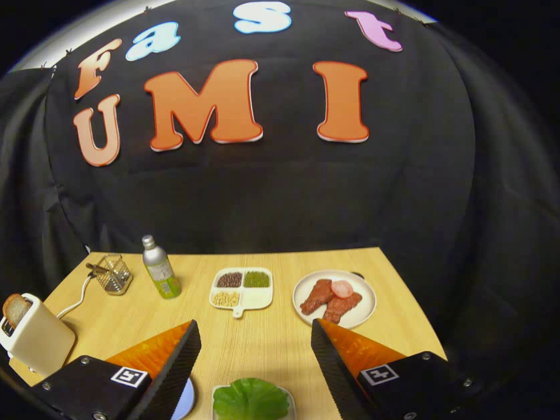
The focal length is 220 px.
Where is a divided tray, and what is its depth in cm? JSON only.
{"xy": [242, 290], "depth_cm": 55.2}
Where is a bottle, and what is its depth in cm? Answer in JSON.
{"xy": [160, 267], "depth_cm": 49.2}
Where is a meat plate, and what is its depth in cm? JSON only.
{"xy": [334, 298], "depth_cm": 48.0}
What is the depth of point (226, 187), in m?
0.666
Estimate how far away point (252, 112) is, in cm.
51.7
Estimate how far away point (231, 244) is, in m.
0.795
